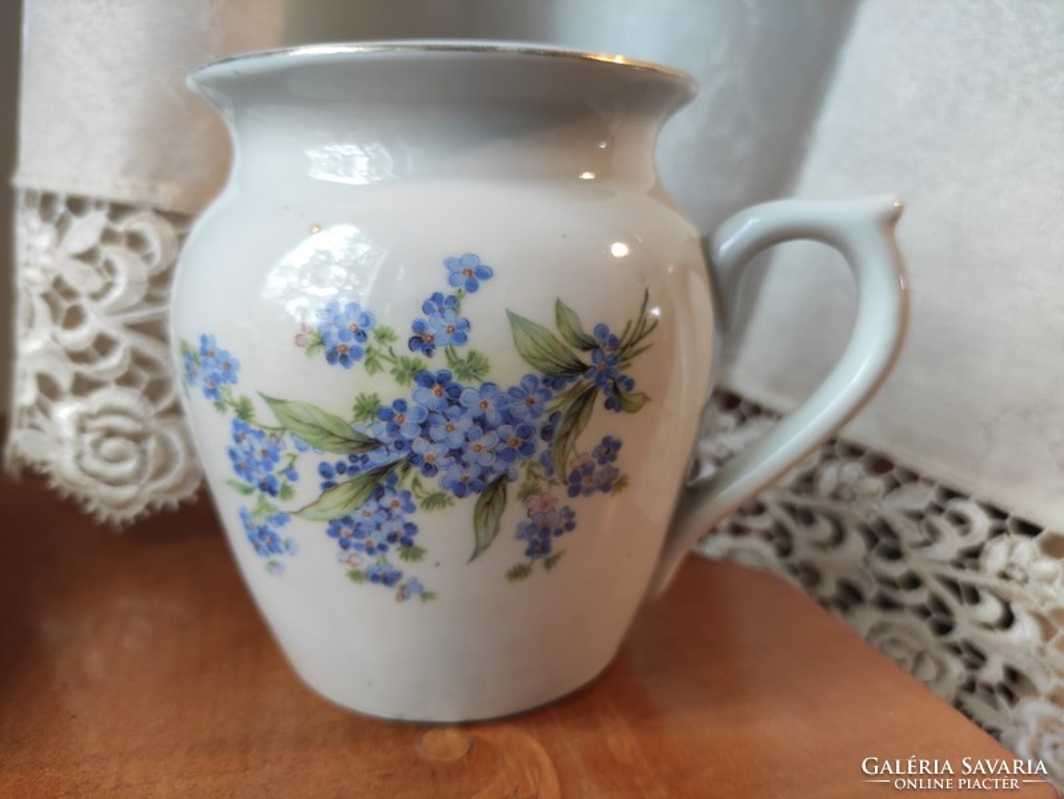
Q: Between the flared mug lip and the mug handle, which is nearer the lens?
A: The flared mug lip
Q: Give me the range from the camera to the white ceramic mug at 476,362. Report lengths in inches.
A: 6.5 inches
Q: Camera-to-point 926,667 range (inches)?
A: 9.2 inches
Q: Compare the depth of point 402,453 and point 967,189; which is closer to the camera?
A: Point 402,453
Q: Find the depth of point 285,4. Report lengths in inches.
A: 8.6 inches
